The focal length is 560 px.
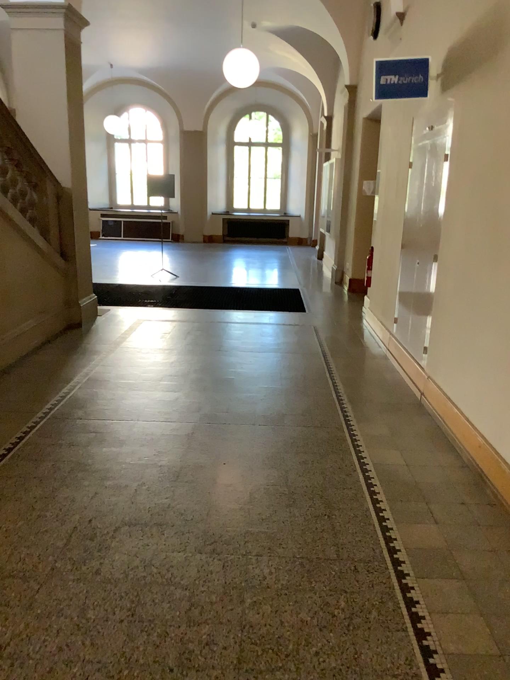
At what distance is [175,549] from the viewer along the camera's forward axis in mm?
2457

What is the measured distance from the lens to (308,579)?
229 cm

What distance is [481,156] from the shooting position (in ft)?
11.5

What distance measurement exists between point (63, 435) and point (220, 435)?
98cm

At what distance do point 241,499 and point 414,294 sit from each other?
2525mm

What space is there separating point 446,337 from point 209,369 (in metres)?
2.01

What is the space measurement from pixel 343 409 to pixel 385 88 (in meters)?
2.53

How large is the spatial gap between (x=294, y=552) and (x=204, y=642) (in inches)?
25.0

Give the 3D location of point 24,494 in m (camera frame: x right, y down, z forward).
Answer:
(-1.16, 0.81, 2.84)

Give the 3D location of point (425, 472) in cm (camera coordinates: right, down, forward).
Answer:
(97, 80, 320)

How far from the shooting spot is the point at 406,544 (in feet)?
8.30

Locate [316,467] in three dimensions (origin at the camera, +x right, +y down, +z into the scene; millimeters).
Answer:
(357, 775, 3240)

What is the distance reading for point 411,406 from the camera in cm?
423

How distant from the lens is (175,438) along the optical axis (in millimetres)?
3580

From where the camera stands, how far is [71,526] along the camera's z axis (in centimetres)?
259

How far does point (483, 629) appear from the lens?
2.05 meters

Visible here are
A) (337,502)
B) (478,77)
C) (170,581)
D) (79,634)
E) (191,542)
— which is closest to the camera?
(79,634)

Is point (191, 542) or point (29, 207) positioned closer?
point (191, 542)

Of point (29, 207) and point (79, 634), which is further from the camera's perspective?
point (29, 207)

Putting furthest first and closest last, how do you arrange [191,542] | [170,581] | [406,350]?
[406,350], [191,542], [170,581]

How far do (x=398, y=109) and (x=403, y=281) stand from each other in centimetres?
139

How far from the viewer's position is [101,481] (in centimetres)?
300

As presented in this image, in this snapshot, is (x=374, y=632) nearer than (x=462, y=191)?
Yes
